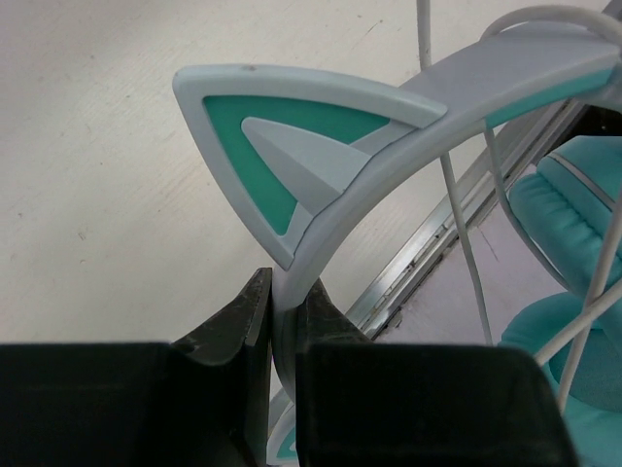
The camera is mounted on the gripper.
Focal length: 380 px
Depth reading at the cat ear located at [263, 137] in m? roughly 0.080 m
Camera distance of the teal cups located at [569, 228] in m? roughly 0.105 m
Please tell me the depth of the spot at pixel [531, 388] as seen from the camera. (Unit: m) roughly 0.033 m
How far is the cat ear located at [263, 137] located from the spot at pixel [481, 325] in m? roughly 0.355 m
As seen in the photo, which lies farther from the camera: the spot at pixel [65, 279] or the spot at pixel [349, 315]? the spot at pixel [349, 315]
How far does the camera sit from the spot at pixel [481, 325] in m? roughly 0.367 m
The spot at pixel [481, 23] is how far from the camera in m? roughly 0.367 m
